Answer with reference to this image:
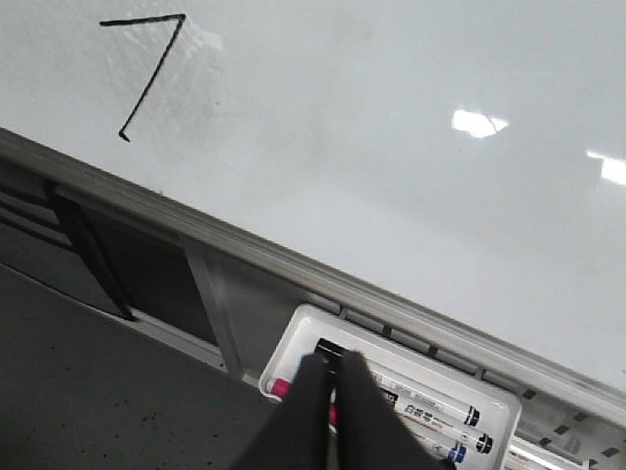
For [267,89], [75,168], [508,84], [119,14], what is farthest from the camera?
[75,168]

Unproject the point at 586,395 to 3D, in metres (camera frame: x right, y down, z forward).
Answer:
(0.151, 0.089, 0.308)

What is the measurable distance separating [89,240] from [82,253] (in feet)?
0.067

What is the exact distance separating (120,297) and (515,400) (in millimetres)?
501

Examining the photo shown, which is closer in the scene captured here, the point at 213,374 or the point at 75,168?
the point at 75,168

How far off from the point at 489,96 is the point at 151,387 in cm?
108.2

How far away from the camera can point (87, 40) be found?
1.218 feet

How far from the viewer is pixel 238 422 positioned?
1.159 metres

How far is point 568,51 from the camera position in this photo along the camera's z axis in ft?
0.892

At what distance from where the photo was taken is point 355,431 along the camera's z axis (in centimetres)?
8.2

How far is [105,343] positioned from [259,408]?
371 mm

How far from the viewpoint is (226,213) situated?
1.202 feet

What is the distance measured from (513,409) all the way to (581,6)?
0.311 m

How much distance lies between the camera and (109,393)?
1201 mm

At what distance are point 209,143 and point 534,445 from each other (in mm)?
362

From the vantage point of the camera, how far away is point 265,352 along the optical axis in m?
0.658

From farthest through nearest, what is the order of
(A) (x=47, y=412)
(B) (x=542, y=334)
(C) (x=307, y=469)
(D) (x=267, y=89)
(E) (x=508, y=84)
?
(A) (x=47, y=412)
(D) (x=267, y=89)
(B) (x=542, y=334)
(E) (x=508, y=84)
(C) (x=307, y=469)

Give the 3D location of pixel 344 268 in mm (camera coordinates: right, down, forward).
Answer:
(20, 21, 346)

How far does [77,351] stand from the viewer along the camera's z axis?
4.111 feet

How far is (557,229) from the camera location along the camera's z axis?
295 millimetres

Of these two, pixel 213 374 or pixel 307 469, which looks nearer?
pixel 307 469

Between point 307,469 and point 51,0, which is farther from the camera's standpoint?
point 51,0

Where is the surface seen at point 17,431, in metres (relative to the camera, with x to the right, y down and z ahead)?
(-0.590, 0.394, 1.167)
